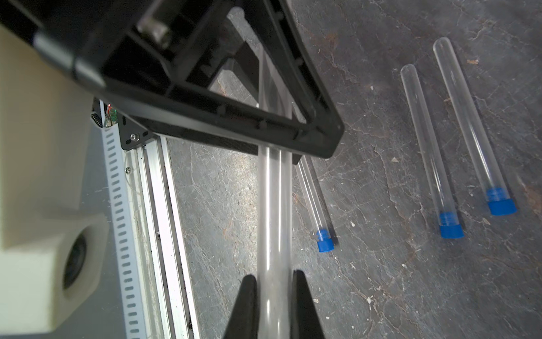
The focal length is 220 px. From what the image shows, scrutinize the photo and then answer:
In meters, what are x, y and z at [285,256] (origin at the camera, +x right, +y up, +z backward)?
(0.005, -0.032, -0.089)

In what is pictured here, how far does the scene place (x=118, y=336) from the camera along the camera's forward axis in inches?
13.00

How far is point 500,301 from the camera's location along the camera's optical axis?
0.651 ft

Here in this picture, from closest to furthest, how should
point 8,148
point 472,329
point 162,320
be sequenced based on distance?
point 8,148 → point 472,329 → point 162,320

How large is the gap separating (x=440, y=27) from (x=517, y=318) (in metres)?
0.26

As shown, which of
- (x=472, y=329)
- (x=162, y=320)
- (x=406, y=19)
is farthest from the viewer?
(x=162, y=320)

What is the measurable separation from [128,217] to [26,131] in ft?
1.06

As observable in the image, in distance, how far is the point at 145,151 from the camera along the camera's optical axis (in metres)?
0.34

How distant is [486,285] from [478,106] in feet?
0.50

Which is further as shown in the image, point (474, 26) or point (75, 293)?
point (474, 26)

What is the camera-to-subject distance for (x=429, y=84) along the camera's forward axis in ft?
0.74

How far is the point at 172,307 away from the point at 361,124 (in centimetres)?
32.9

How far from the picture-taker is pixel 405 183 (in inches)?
8.95

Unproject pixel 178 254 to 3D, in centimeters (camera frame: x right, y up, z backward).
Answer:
(-12.9, -11.1, -30.8)

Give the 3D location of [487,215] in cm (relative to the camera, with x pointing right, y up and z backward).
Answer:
(19.7, -3.9, -20.6)

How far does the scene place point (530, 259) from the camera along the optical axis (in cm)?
19.4

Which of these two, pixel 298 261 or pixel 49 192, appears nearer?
pixel 49 192

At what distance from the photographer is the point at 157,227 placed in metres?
0.32

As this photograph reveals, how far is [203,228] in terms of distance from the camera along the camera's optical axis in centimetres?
29.7

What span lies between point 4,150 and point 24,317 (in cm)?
4.6

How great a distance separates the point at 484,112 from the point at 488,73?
3.6 centimetres

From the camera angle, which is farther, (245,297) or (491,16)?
(491,16)

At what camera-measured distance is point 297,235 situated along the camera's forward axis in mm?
257
